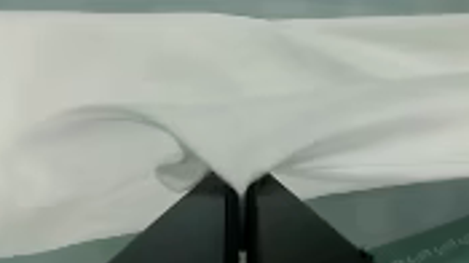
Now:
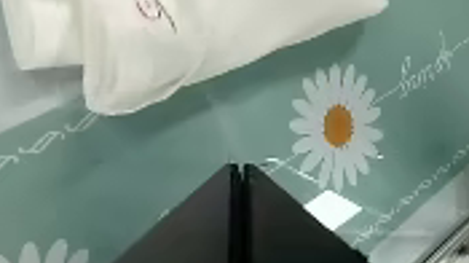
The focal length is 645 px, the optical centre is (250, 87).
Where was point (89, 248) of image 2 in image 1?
out of view
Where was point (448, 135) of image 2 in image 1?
out of view
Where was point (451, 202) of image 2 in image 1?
out of view
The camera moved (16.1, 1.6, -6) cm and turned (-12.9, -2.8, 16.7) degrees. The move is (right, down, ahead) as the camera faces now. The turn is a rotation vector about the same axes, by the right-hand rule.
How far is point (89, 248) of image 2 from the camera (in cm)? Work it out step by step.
Match in image 1: out of view, so can't triangulate
Estimated depth ≈ 45.9 cm
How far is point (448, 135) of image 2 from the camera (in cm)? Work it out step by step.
Match in image 1: out of view, so can't triangulate
Estimated depth ≈ 70.7 cm
